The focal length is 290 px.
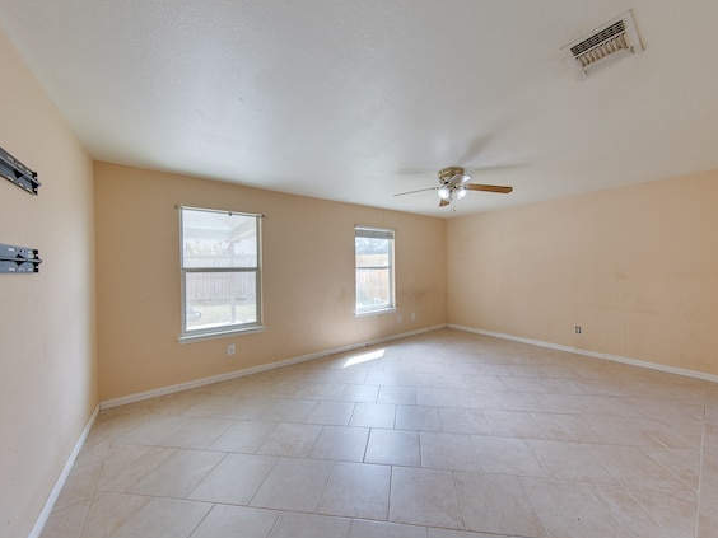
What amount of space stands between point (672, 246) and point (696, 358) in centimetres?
135

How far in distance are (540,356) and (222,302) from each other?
4.46 m

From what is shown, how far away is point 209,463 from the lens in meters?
2.08

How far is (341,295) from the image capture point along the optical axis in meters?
4.62

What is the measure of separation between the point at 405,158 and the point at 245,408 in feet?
9.45

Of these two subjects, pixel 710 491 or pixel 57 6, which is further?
pixel 710 491

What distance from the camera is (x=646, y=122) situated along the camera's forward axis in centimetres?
205

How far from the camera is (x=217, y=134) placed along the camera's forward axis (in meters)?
2.35

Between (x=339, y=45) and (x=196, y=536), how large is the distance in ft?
8.37

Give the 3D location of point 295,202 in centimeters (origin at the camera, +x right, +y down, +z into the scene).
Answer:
(-87, -94, 414)

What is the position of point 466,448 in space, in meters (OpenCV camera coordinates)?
(0.82, 1.35, 2.12)

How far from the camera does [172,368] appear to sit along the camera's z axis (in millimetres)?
3275

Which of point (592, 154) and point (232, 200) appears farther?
point (232, 200)

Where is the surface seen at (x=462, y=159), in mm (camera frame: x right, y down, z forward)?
(1040, -1083, 2794)

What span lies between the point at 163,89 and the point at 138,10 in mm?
598

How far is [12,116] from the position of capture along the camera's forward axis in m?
1.51

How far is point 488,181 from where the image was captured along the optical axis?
345 centimetres

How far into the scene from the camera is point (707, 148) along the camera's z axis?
2492 mm

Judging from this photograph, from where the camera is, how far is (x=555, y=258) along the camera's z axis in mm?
4422

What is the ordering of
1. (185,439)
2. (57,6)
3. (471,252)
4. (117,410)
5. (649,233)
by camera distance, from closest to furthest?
(57,6) → (185,439) → (117,410) → (649,233) → (471,252)

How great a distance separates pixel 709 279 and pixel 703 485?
2.71m

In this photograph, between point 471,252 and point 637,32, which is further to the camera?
point 471,252

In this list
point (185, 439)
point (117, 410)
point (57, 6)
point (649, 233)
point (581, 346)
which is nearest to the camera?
point (57, 6)
